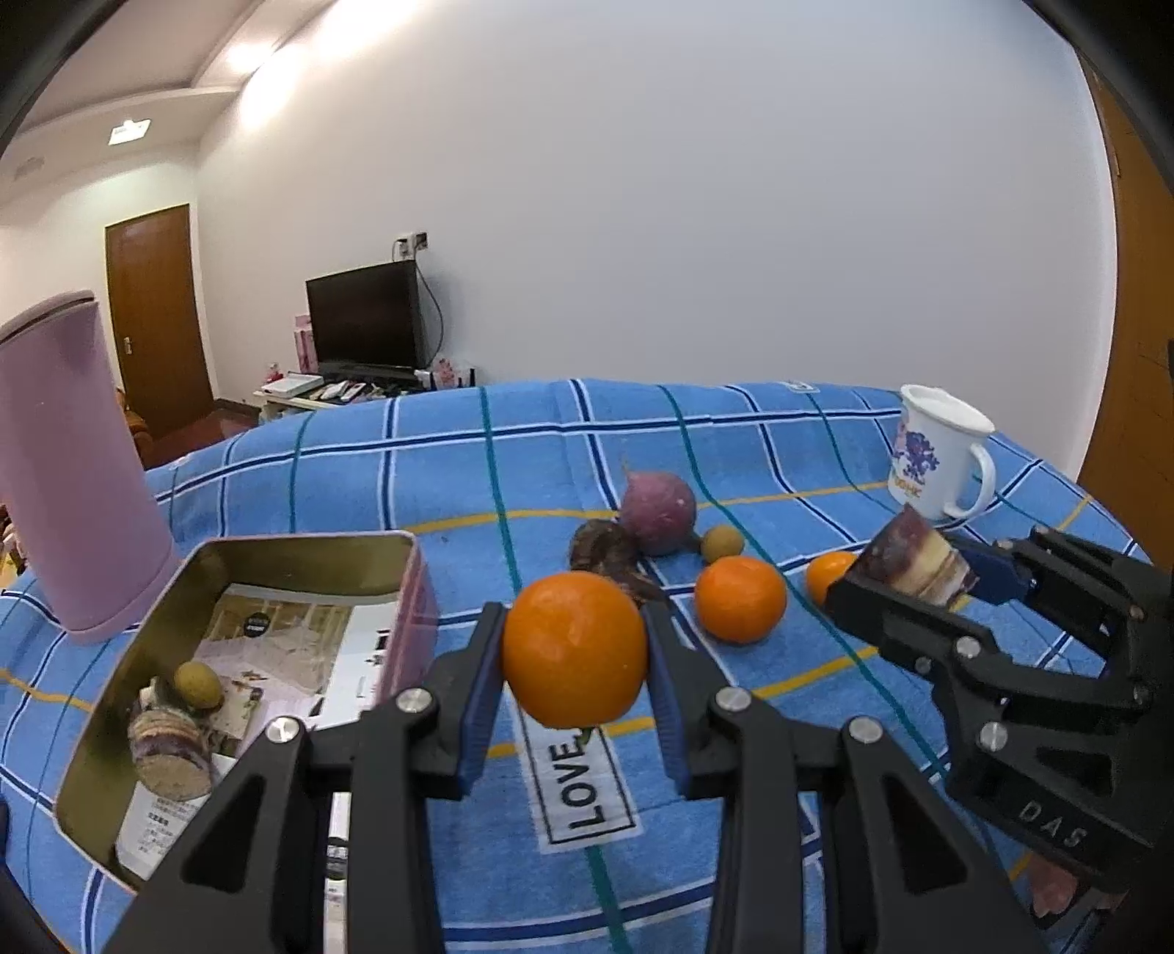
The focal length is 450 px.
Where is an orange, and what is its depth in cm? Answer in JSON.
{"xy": [572, 641], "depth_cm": 9.5}
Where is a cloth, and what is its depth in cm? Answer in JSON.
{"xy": [523, 879], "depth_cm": 11.3}
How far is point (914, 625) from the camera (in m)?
0.09
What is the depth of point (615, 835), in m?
0.13
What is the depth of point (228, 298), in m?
2.39
